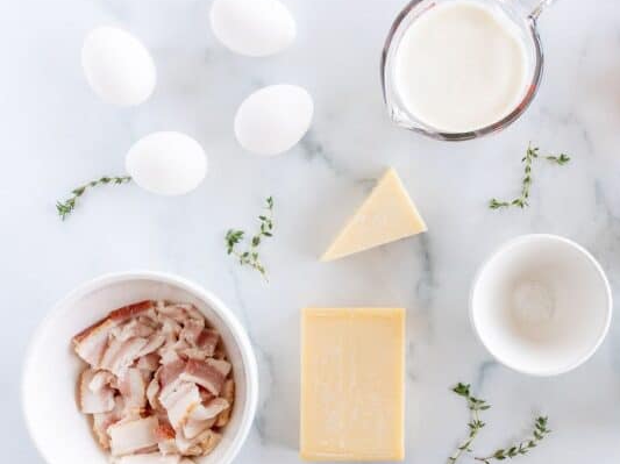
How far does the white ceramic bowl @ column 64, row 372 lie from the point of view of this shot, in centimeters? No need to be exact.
Depth: 91 cm.

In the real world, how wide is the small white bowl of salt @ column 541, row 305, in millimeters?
It's about 91 mm across.

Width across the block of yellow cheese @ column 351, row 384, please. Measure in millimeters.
Somewhere near 66 mm.

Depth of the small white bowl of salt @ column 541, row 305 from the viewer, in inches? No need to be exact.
Maybe 39 in.

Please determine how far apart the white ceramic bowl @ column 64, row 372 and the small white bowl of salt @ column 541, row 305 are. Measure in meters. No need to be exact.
~0.31 m

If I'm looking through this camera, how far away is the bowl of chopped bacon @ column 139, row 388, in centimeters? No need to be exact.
Roughly 92 cm from the viewpoint.

